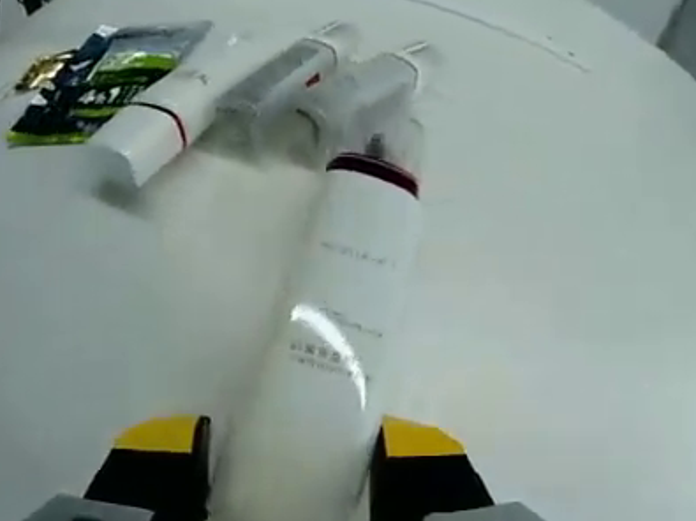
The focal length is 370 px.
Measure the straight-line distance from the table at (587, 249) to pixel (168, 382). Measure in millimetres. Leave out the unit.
221
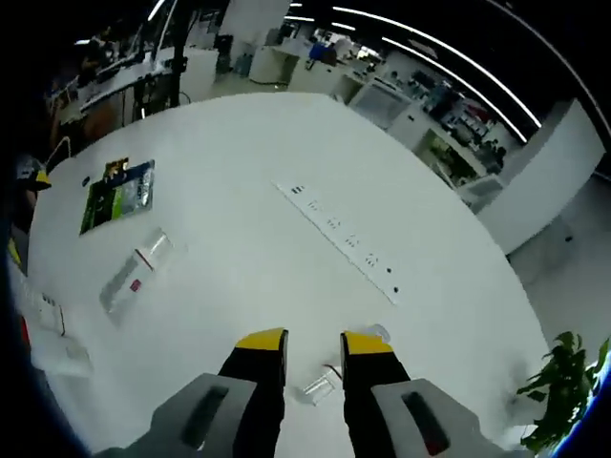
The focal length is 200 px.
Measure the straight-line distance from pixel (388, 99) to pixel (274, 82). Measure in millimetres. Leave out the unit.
2660
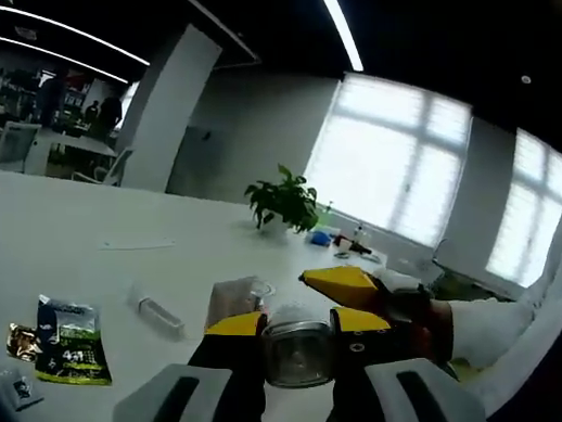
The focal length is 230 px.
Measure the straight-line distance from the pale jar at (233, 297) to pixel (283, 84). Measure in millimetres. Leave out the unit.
3361
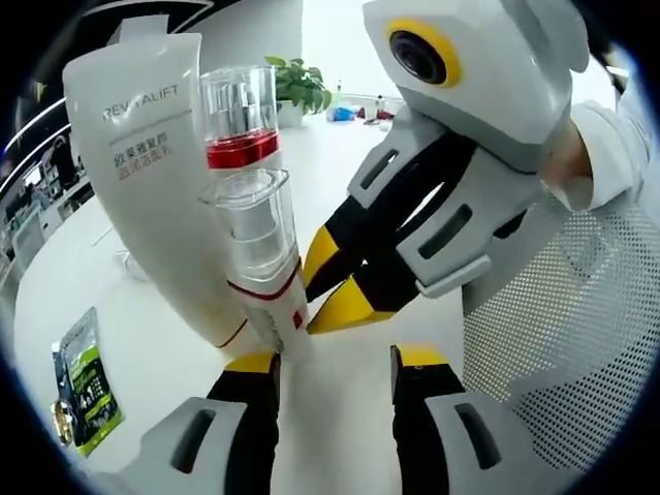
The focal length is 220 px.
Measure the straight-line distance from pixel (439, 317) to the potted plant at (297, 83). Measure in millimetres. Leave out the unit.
932
